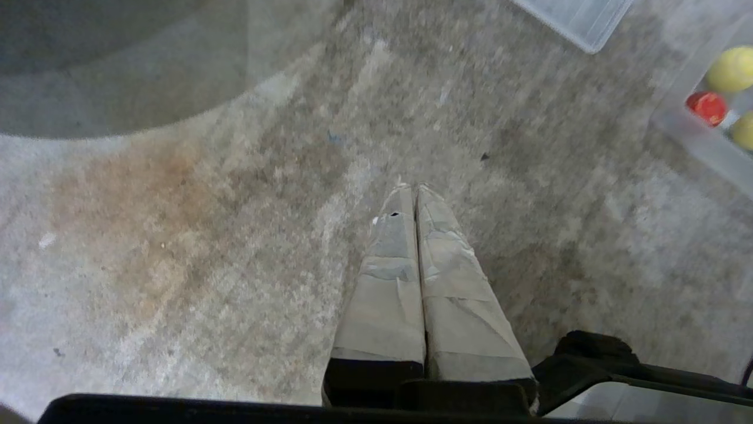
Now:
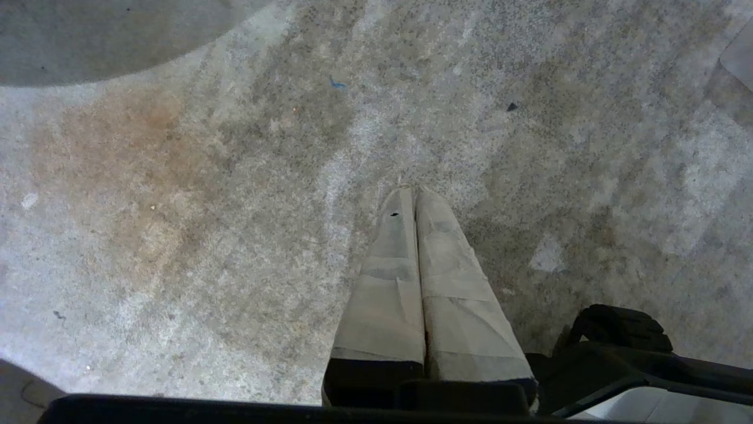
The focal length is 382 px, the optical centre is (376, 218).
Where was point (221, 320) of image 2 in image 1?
[219, 355]
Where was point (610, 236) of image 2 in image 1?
[579, 269]
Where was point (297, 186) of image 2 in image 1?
[297, 226]
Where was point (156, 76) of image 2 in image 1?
[176, 130]
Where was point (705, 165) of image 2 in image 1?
[652, 205]
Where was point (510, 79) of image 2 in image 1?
[482, 134]
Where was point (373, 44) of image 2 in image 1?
[365, 105]
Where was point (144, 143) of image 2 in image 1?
[160, 188]
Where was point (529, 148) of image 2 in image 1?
[501, 191]
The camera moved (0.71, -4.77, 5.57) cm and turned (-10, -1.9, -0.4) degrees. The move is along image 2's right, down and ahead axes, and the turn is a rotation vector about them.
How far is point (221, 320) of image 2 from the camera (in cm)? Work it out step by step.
Same point in image 1: (219, 355)
Lens distortion: small
Without the rotation = (219, 355) rotated by (10, 1.9, 0.4) degrees = (240, 281)
Disparity in y = 281 - 320 = -39 px
Pixels from centre = 281 - 218 = 63 px
Depth = (focal length * move down - pixels from centre * move ahead) / disparity = (382 * (-4.77) - 63 * 5.57) / (-39) = (-1822.14 - 350.91) / (-39) = -2173.05 / (-39) = 55.7 cm
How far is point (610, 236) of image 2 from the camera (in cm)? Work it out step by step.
Same point in image 1: (579, 269)
Lens distortion: small
Without the rotation = (579, 269) rotated by (10, 1.9, 0.4) degrees = (594, 204)
Disparity in y = 204 - 236 = -32 px
Pixels from centre = 204 - 218 = -14 px
Depth = (focal length * move down - pixels from centre * move ahead) / disparity = (382 * (-4.77) - (-14) * 5.57) / (-32) = (-1822.14 - (-77.98)) / (-32) = -1744.16 / (-32) = 54.5 cm
